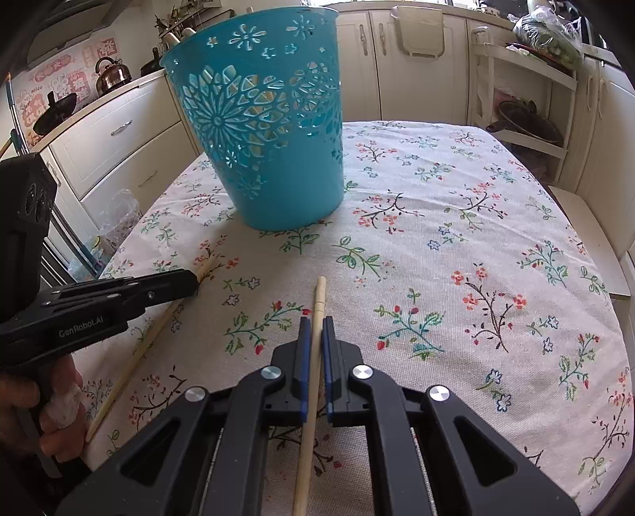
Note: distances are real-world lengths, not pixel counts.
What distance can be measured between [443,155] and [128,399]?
0.377 meters

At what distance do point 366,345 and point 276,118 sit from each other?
0.444ft

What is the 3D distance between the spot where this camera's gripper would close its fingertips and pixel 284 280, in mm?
46

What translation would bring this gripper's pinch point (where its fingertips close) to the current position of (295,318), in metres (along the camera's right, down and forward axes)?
(-0.014, -0.006, 0.010)

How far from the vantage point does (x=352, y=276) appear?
0.152 metres

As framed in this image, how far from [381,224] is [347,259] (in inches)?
1.69

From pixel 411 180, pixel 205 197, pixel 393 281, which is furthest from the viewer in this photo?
pixel 205 197

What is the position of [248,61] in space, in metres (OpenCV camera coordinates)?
(-0.036, -0.106, 0.090)

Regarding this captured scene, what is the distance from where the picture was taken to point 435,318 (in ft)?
0.397

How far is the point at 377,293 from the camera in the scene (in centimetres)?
14.1

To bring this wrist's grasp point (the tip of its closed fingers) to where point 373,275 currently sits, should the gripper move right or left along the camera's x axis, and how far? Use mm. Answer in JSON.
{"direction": "right", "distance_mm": 33}

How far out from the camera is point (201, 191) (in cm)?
27.1

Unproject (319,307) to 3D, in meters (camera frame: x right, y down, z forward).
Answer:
(0.001, 0.024, 0.135)

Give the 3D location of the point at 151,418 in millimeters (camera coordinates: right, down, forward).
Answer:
(-101, 93, 100)

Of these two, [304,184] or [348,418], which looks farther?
[304,184]

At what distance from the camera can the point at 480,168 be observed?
213mm

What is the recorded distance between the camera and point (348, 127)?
1.085ft

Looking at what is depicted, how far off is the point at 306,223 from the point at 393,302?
0.311 feet

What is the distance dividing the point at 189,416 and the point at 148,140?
1.417 metres

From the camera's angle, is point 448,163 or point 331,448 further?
point 448,163

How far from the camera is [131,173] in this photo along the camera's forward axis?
894 millimetres

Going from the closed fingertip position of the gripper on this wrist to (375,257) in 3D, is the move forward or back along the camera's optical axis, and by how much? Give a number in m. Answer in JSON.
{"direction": "forward", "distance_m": 0.030}

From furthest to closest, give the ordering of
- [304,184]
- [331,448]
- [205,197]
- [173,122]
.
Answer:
[173,122], [205,197], [304,184], [331,448]

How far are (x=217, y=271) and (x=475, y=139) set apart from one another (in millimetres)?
367

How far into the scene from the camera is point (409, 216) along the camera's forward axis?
0.180 meters

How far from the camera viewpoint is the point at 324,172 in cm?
16.9
